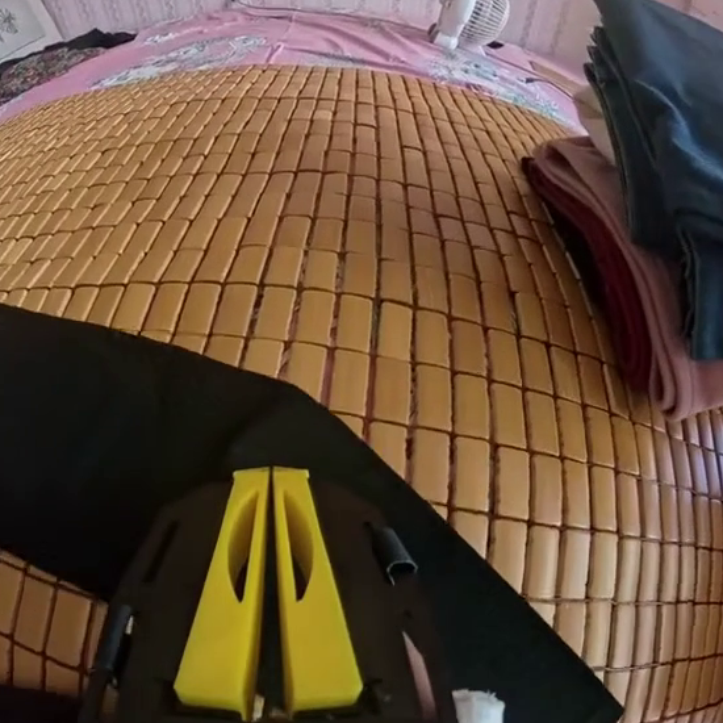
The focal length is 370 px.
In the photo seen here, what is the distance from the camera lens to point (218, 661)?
1.79 inches

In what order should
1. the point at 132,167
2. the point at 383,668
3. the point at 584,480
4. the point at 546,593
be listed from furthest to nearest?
the point at 132,167, the point at 584,480, the point at 546,593, the point at 383,668

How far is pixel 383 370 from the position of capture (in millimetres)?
201

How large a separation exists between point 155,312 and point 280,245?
93 millimetres

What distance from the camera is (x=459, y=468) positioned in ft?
0.585

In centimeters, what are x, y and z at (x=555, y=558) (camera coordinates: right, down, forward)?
(10.6, 9.1, 16.3)

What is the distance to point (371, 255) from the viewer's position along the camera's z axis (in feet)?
0.816

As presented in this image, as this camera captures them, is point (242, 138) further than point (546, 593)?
Yes

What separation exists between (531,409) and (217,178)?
302 millimetres

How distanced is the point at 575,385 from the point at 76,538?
11.47 inches

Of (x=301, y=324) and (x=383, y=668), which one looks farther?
(x=301, y=324)

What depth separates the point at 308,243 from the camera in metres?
0.249

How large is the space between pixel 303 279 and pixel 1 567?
0.791ft

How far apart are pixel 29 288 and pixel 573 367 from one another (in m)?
0.389

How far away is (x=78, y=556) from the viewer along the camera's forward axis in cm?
11.4

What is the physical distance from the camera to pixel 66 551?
0.371 feet

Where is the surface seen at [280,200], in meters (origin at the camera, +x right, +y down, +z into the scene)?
(-0.056, -0.127, 0.277)

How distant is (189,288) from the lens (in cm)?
21.6

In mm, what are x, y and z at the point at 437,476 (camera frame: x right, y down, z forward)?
(38, 54, 174)

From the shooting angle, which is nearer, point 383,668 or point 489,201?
point 383,668

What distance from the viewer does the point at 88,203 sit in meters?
0.275

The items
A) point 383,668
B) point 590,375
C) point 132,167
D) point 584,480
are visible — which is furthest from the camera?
point 132,167

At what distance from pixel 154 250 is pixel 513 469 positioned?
0.873ft
